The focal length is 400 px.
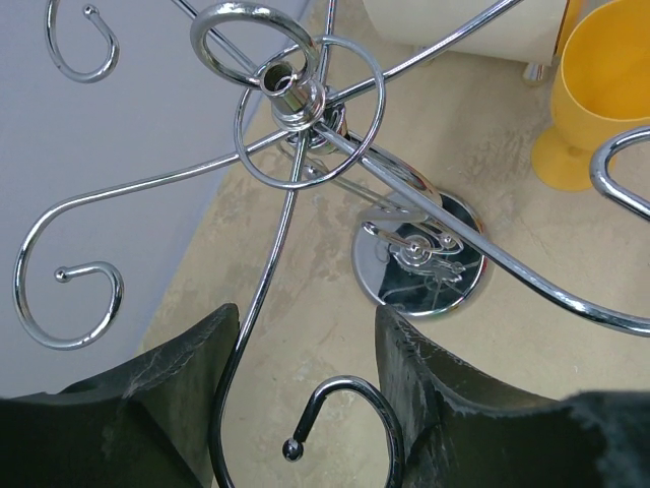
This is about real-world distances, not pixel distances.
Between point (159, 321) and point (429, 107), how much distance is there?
1.454ft

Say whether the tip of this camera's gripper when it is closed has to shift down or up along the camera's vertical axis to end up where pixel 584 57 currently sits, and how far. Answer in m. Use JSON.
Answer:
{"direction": "up", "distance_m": 0.166}

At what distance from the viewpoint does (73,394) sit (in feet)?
0.217

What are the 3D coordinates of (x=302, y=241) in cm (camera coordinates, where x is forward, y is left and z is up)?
(48.4, 3.4, 0.7)

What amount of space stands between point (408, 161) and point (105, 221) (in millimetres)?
348

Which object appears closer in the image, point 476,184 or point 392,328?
point 392,328

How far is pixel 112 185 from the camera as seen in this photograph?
1.397ft

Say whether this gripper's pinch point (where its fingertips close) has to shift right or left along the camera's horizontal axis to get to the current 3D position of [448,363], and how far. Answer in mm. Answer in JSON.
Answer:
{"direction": "right", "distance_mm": 35}

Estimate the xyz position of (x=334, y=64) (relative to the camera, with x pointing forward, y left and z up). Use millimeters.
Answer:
(510, -6, 237)

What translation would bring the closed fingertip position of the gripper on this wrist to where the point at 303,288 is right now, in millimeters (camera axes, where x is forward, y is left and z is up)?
(325, 24, -24)

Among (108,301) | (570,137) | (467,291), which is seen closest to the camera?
(570,137)

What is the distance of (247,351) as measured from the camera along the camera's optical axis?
0.485m

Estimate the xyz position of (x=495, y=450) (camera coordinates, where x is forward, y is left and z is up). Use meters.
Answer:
(0.052, -0.022, -0.027)

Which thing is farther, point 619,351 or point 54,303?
point 54,303

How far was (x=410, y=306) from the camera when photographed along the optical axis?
414 millimetres

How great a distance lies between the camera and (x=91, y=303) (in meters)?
0.464

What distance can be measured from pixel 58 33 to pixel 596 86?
1.481 feet

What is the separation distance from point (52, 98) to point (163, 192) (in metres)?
0.159

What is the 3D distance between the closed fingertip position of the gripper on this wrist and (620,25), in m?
0.298

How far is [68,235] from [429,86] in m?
0.430

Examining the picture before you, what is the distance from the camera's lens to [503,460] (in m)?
0.053

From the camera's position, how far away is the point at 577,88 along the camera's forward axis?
31.6 cm

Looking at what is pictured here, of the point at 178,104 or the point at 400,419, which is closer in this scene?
the point at 400,419

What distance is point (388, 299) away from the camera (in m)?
0.426

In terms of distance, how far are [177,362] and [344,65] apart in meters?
0.492

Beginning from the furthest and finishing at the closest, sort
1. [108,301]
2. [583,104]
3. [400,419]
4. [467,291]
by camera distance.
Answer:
[108,301] → [467,291] → [583,104] → [400,419]

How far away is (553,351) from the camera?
37.6cm
